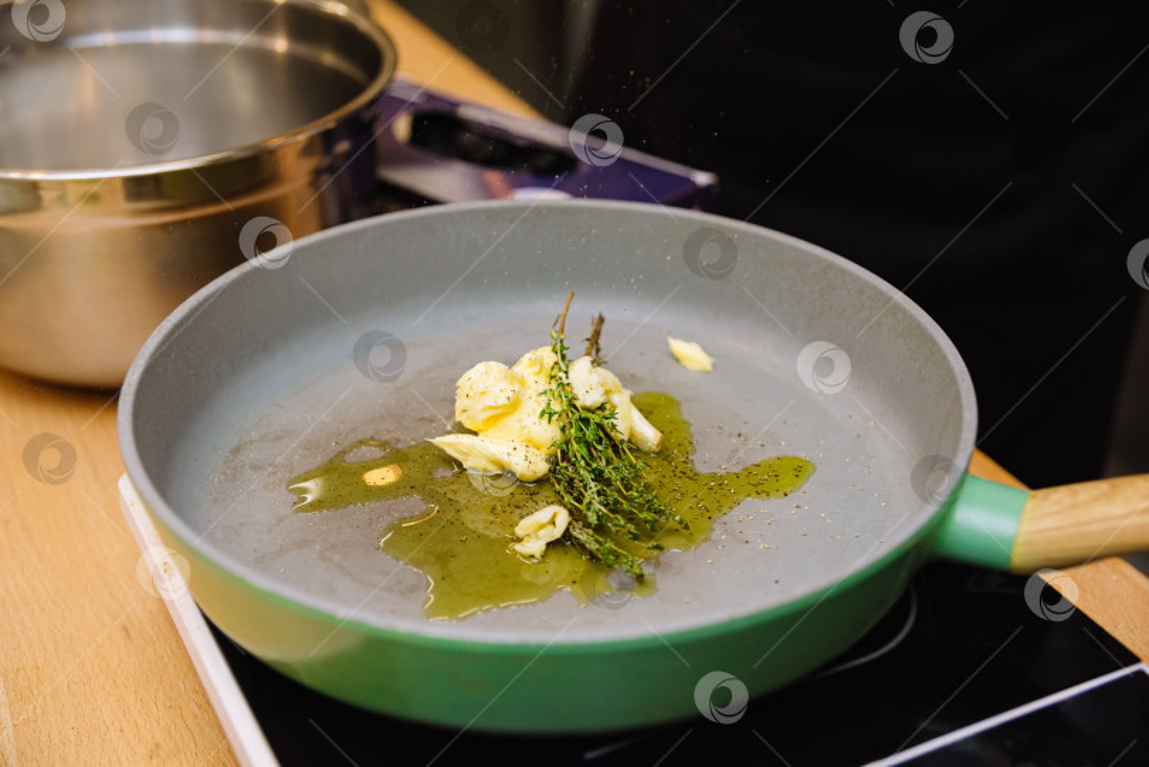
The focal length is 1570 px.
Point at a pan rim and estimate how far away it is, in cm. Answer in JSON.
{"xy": [501, 640], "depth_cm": 41.5}
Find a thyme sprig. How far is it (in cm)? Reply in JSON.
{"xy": [597, 469], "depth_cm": 52.5}
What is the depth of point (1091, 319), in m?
0.76
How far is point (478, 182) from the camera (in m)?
0.71
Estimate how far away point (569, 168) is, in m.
0.71
